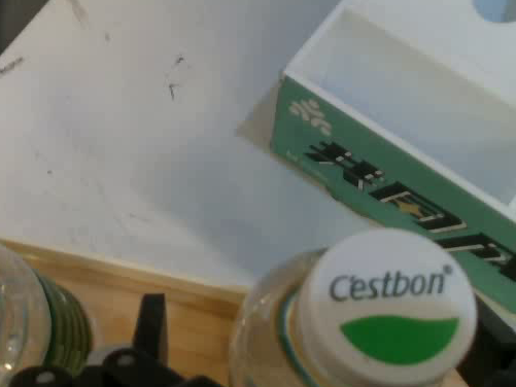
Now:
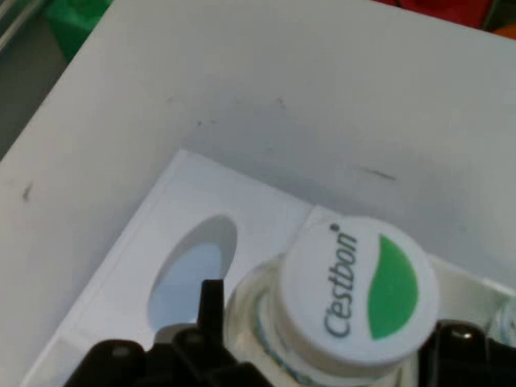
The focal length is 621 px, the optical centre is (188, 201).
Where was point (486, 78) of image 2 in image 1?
out of view
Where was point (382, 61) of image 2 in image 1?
out of view
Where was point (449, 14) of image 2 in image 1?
out of view
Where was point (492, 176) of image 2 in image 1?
out of view
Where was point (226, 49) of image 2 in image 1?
out of view
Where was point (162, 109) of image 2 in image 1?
out of view
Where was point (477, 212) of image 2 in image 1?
out of view
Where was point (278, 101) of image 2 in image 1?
out of view
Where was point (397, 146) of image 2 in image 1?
out of view
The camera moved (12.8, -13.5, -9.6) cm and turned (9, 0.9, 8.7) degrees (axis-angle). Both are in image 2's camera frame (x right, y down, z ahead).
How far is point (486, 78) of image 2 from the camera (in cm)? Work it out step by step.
Match in image 1: out of view, so can't triangulate
Depth by eye ≈ 52.0 cm
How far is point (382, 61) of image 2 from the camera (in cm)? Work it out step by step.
Match in image 1: out of view, so can't triangulate
Depth by eye ≈ 54.2 cm
